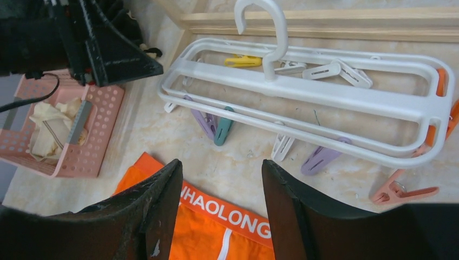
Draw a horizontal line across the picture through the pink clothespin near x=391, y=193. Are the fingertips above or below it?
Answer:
above
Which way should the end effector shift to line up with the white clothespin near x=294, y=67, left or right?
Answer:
right
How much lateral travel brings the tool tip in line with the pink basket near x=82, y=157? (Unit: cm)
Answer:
left 26.8 centimeters
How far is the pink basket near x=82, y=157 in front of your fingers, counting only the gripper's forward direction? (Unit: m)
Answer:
0.160 meters
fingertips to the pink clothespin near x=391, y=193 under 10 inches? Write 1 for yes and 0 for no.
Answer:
1
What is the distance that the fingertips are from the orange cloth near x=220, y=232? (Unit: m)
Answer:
0.195 meters
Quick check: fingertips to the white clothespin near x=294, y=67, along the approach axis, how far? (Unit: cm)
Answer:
19.7 centimeters
